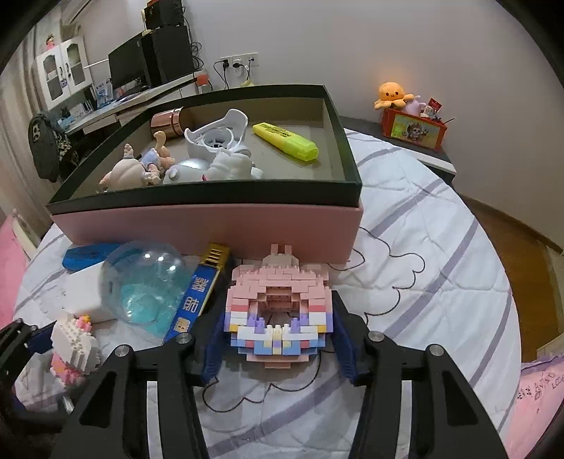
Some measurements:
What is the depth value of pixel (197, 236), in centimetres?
12.4 cm

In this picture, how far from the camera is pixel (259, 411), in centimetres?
8.1 cm

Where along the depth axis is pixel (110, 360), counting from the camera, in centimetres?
5.4 cm

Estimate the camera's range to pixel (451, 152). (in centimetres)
93.3 cm

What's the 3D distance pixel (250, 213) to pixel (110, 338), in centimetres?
12.7 cm

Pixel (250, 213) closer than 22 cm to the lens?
yes

